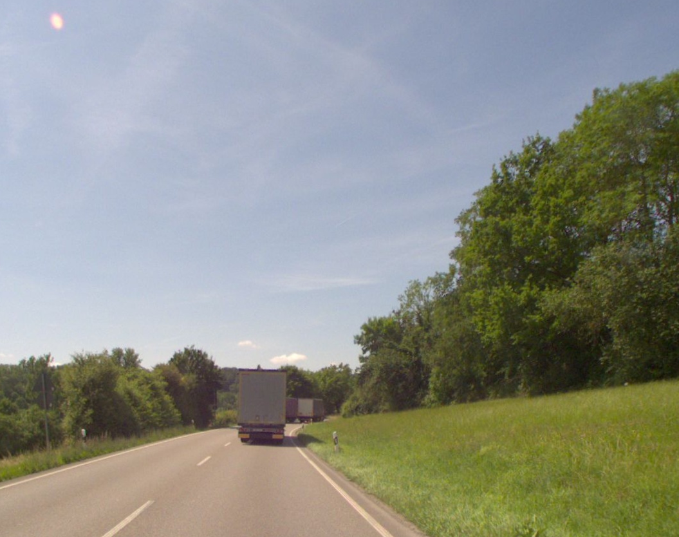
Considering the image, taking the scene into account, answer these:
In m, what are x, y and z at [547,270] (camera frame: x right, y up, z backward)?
(13.52, -0.48, -45.03)

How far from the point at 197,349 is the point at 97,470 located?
50.7m

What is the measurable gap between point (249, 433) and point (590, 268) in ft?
67.2

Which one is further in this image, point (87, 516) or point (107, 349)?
point (107, 349)

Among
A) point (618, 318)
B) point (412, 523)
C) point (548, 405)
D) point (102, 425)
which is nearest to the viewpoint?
point (412, 523)

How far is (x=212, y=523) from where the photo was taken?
815cm

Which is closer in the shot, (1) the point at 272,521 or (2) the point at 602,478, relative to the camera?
(1) the point at 272,521

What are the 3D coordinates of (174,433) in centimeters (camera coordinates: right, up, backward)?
(-1103, -1058, -3931)

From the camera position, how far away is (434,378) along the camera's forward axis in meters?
63.2

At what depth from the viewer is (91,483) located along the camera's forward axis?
1279cm

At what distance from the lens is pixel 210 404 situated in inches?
2715

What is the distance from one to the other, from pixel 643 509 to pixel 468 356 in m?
48.5

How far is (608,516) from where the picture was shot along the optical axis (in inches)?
336

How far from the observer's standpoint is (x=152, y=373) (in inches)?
2116

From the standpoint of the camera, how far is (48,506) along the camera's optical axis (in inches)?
370

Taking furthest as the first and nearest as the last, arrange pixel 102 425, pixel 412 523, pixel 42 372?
pixel 102 425, pixel 42 372, pixel 412 523

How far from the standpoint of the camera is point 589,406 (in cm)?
2074

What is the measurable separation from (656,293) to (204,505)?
29.7m

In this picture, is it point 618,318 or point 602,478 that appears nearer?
point 602,478

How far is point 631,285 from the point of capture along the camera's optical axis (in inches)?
1454

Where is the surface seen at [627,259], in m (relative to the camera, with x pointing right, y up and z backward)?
(14.56, 0.09, -35.50)

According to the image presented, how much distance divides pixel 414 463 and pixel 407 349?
55.3 meters

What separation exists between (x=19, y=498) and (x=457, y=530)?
804 centimetres
